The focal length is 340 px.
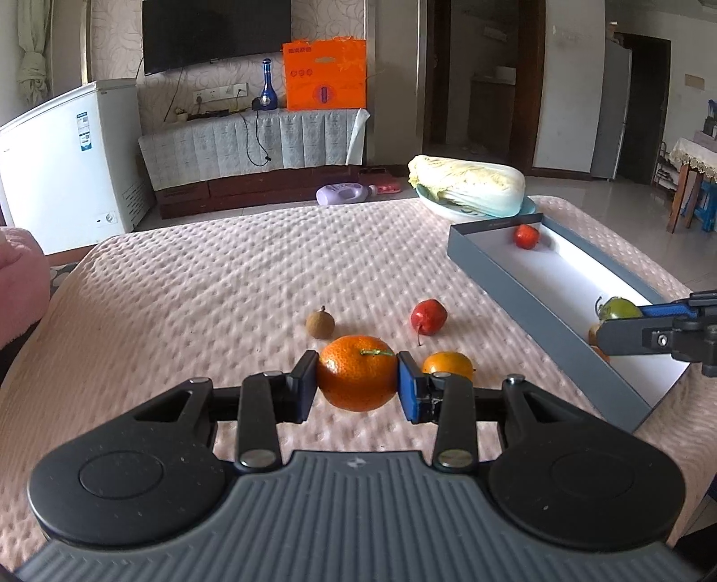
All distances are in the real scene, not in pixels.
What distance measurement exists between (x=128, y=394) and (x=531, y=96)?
2911mm

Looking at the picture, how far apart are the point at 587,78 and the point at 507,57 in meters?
1.154

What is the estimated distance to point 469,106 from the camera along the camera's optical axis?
3.139 meters

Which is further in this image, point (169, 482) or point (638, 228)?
point (638, 228)

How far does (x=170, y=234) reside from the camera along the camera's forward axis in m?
0.476

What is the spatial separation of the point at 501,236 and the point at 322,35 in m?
1.931

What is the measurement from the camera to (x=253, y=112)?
163.8 centimetres

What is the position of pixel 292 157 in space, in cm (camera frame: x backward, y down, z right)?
(-165.9, -64.7, -34.0)

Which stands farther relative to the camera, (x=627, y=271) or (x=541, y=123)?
(x=541, y=123)

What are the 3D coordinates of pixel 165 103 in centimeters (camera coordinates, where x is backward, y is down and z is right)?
(-164.6, -112.6, -121.7)

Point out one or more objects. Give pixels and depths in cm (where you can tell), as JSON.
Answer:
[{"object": "white freezer", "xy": [67, 156]}, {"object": "TV cabinet", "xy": [256, 147], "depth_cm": 158.5}, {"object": "large orange mandarin", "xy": [357, 373], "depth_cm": 13.7}, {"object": "red fruit", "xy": [429, 317], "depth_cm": 28.5}, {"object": "brown longan", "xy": [319, 323], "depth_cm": 28.7}]

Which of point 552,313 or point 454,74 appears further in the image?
point 454,74

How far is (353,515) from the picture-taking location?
0.043 m

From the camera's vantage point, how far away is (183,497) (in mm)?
43

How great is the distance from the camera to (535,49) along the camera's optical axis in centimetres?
184.5

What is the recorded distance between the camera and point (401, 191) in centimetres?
198.5

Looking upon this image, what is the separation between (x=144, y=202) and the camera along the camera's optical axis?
1.687 m

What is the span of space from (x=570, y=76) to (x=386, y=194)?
78.57 inches
